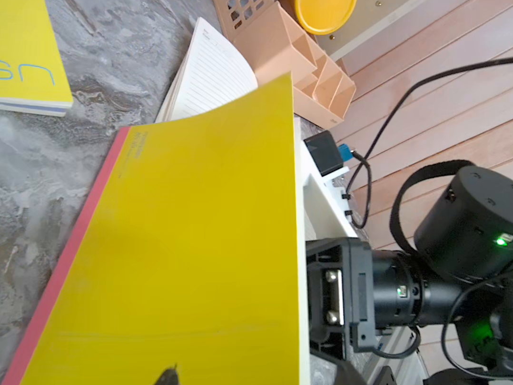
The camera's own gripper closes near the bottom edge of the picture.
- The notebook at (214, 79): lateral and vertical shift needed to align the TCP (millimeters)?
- 50 millimetres to the left, 34 millimetres up
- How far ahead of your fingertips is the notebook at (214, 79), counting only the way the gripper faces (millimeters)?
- About 324 millimetres
